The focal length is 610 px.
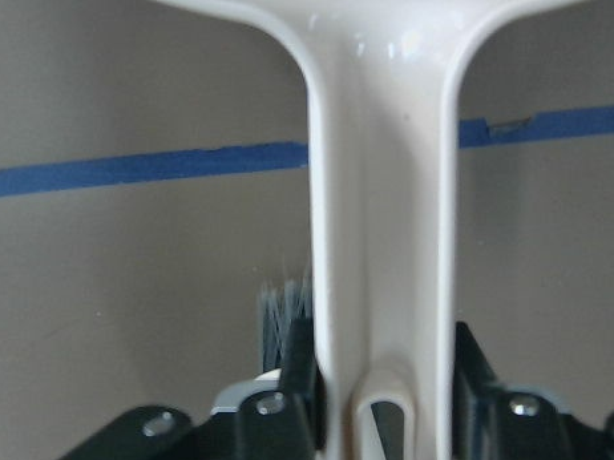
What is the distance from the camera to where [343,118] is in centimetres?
13.6

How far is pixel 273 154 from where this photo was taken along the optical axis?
0.207m

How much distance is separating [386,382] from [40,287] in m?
0.142

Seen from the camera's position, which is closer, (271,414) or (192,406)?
(271,414)

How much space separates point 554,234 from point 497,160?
0.118ft

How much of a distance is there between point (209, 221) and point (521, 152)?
11.0 centimetres

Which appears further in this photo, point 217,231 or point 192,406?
point 192,406

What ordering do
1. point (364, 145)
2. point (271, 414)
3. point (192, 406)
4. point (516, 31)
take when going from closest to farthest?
point (271, 414) < point (364, 145) < point (516, 31) < point (192, 406)

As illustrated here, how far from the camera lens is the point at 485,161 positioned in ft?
0.680

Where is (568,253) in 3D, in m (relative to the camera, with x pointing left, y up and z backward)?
(-0.095, -0.008, -0.219)

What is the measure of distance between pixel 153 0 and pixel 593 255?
0.174 metres

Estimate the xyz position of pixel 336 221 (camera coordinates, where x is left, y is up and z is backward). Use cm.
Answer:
(-0.7, 0.2, -13.5)

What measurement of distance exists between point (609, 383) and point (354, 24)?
0.595 ft

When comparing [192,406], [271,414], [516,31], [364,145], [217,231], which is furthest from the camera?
[192,406]

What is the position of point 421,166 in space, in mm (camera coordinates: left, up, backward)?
(-26, 14, -136)

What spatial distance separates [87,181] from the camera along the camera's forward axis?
0.210m

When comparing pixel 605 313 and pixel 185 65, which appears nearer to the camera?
pixel 185 65

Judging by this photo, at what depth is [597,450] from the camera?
10.1 cm

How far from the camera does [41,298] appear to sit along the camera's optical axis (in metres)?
0.226

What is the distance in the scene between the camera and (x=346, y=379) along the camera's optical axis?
0.138m

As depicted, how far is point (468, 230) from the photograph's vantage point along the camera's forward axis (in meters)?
0.216

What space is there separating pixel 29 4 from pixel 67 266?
0.288ft

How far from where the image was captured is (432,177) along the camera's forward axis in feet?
0.441
